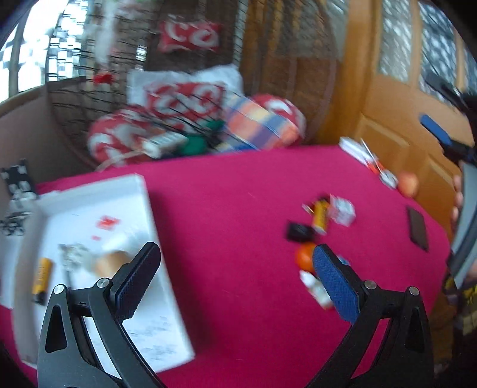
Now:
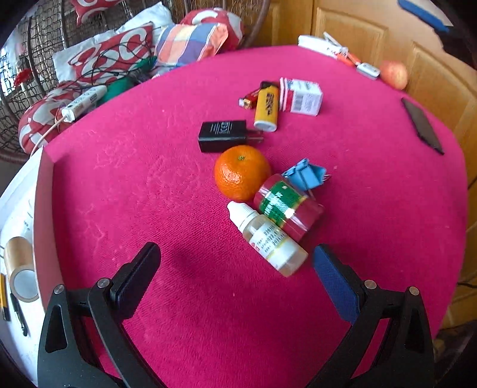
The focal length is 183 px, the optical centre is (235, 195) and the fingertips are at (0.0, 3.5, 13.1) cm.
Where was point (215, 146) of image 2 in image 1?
[296, 239]
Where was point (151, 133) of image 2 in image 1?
[244, 210]
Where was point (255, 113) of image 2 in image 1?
[314, 219]
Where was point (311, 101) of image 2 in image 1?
[347, 217]
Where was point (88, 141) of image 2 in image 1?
[182, 190]
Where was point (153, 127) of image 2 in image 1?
[244, 205]
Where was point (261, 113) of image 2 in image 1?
[318, 221]
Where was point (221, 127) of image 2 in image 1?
[300, 228]
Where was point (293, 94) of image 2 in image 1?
[339, 212]
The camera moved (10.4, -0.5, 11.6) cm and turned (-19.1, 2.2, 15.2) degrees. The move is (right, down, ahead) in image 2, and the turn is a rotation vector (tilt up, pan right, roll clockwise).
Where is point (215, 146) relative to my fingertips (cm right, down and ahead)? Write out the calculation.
Same point in image 1: (296, 239)
Lens distortion: small
Corrected for the turn = (296, 239) rotated by (19.1, -2.2, -15.2) degrees = (289, 161)
Parallax in x = 289 - 215 = 74 px
Pixels from centre = 289 - 235 = 54 px
Depth = (focal length * move right - pixels from centre * move ahead) / parallax = (183 * 10.4 - 54 * 11.6) / 74 = (1903.2 - 626.4) / 74 = 1276.8 / 74 = 17.3 cm
Right of the camera = (x - centre x) * depth / focal length = (215 - 235) * 17.3 / 183 = -1.9 cm
Down from the camera = (y - centre y) * depth / focal length = (146 - 195) * 17.3 / 183 = -4.6 cm
From the fingertips = (right, down, depth) - fingertips = (-1.9, -4.6, 17.3) - (0.0, 3.5, 13.1) = (-1.9, -8.1, 4.2) cm
If I closed now, would that point be between the fingertips? no
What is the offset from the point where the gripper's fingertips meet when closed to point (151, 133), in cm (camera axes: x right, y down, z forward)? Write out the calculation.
Same point in image 1: (244, 210)
Lens distortion: too large to triangulate
Estimated depth: about 19.0 cm
Right of the camera: about -9.8 cm
Down from the camera: about -7.3 cm
From the fingertips = (right, down, depth) - fingertips = (-9.8, -7.3, 19.0) - (0.0, 3.5, 13.1) = (-9.8, -10.8, 5.9) cm
If I closed now, would that point be between the fingertips? no
